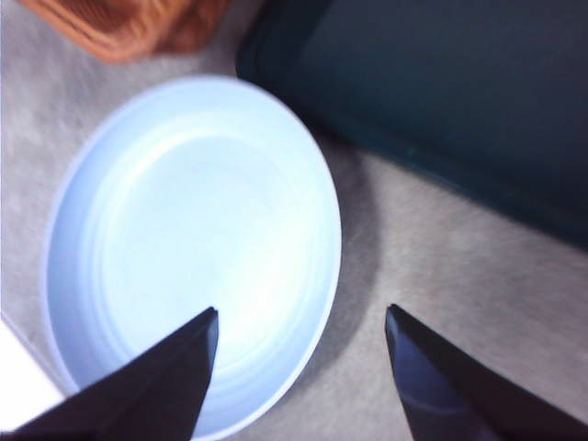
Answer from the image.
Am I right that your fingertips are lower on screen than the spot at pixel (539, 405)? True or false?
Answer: False.
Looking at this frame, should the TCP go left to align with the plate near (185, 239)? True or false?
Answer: True.
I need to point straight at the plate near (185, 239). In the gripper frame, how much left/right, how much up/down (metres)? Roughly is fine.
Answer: The in-plane displacement from the gripper axis to the plate near (185, 239) amounts to 0.07 metres left and 0.03 metres down.
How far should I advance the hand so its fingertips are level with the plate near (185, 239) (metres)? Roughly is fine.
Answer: Depth-wise, along the approach, the plate near (185, 239) lies in front of the fingers by 0.13 metres.
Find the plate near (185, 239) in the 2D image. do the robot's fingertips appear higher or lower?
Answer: In the 2D image, the robot's fingertips appear lower than the plate near (185, 239).
